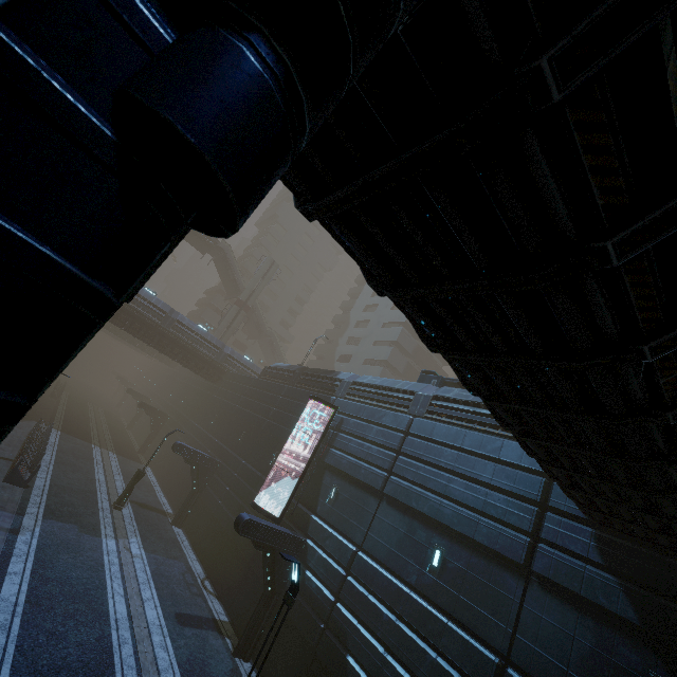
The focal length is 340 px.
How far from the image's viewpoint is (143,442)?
41.3m

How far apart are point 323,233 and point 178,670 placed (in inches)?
2782

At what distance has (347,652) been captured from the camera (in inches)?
465

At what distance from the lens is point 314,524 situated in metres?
15.9

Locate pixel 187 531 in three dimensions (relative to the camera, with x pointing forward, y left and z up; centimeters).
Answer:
(2322, 1034, -1324)

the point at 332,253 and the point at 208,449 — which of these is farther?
the point at 332,253

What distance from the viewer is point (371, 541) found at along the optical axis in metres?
13.7

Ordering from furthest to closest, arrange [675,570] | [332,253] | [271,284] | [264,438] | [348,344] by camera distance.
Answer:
[332,253], [271,284], [348,344], [264,438], [675,570]

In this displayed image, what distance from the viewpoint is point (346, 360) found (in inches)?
1893

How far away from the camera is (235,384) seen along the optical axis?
3209 centimetres

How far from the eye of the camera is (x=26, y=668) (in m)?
9.05

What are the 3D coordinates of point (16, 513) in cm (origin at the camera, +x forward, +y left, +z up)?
(1530, 1456, -792)

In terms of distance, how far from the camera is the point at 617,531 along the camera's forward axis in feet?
27.7

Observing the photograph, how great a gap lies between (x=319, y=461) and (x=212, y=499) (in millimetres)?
9874

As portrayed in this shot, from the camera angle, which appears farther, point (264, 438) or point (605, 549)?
point (264, 438)

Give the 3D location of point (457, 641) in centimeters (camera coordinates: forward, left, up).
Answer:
(987, -347, -883)

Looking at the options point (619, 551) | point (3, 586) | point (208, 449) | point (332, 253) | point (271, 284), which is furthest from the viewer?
point (332, 253)

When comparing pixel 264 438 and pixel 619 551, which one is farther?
pixel 264 438

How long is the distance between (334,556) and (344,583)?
101 cm

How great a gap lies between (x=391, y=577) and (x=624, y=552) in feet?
23.6

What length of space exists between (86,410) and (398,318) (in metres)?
43.1

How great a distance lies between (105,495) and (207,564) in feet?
28.3

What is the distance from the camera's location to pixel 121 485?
25.7 meters
